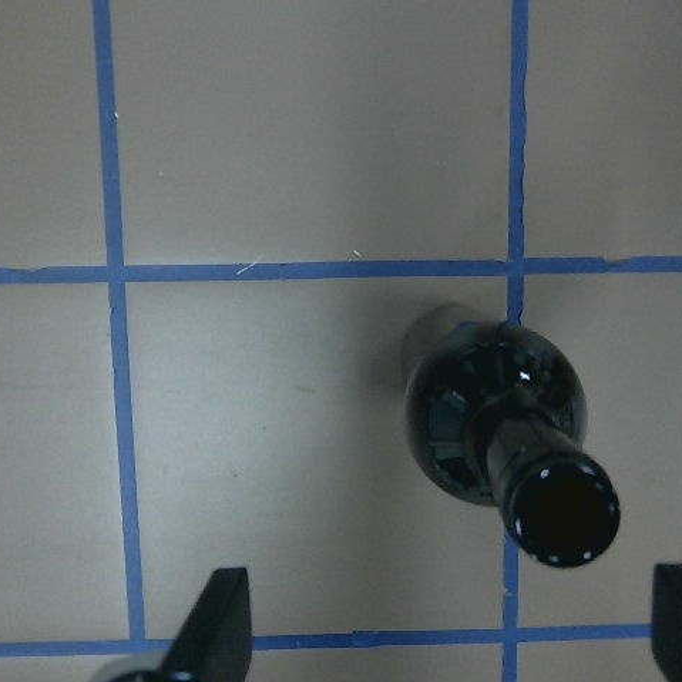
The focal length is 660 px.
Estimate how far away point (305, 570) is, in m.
0.421
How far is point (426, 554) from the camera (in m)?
0.422
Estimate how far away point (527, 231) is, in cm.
39.8
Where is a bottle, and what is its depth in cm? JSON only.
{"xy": [494, 397], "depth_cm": 23.1}
